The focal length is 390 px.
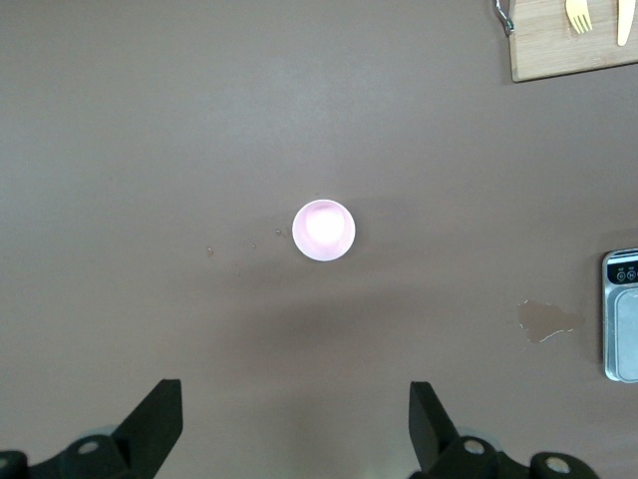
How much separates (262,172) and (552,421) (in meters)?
0.60

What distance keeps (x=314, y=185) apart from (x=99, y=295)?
360mm

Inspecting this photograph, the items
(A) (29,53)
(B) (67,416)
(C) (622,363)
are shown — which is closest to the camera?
(A) (29,53)

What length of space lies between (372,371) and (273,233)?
0.858 ft

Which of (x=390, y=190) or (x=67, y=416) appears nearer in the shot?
(x=390, y=190)

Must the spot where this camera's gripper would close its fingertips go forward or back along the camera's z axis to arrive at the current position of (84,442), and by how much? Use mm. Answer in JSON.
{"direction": "back", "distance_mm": 59}

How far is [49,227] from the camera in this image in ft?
1.81

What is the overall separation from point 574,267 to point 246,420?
55.2 centimetres

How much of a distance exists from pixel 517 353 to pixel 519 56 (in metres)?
0.43

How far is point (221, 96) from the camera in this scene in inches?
20.54

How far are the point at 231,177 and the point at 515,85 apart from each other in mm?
409

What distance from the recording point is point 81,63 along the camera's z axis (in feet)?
1.68

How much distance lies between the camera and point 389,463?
62.3 centimetres

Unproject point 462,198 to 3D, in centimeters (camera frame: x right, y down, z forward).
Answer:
(19.9, -6.5, 54.9)

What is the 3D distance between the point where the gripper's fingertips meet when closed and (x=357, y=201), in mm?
408

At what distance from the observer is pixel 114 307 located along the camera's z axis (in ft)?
1.88

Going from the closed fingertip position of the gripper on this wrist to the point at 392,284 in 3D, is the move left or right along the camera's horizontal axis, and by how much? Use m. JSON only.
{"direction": "right", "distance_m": 0.114}

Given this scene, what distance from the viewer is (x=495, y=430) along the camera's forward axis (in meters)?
0.61

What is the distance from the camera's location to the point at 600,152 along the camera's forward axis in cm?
53.8

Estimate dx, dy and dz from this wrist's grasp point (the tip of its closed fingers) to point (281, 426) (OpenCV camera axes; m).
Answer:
(-0.054, 0.228, 0.447)

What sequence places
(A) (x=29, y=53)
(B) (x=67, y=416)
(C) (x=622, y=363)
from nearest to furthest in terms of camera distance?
(A) (x=29, y=53)
(C) (x=622, y=363)
(B) (x=67, y=416)

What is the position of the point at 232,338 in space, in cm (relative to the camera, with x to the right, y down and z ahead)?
(-13.5, 14.3, 58.4)

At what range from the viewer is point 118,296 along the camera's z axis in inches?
22.49

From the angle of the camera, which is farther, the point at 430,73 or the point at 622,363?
the point at 622,363

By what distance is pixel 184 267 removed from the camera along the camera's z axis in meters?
0.56

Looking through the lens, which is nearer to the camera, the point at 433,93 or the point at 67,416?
the point at 433,93

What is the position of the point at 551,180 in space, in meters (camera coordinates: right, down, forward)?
(0.326, -0.091, 0.545)
